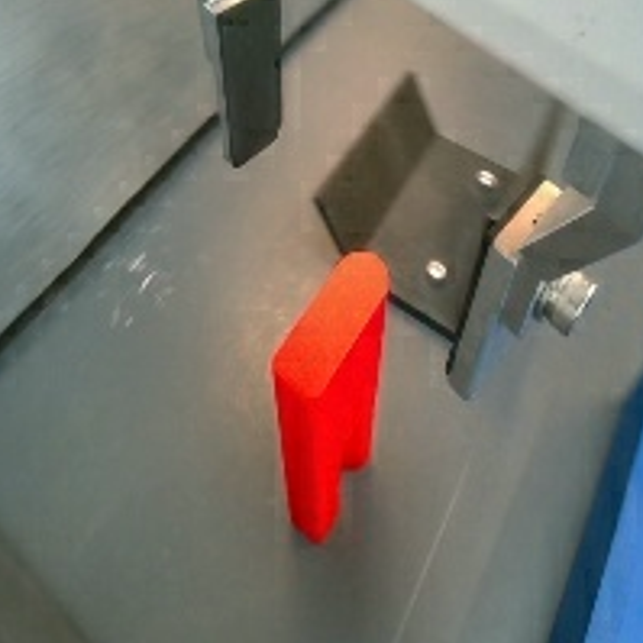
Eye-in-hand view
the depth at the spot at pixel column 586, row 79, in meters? 0.068 m
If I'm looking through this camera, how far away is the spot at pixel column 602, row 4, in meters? 0.063 m
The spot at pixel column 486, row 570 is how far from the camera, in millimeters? 234 mm
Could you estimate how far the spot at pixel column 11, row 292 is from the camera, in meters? 0.293 m
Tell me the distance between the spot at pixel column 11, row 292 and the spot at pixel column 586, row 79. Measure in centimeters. 31.3 cm
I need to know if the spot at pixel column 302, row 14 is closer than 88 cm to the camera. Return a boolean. true
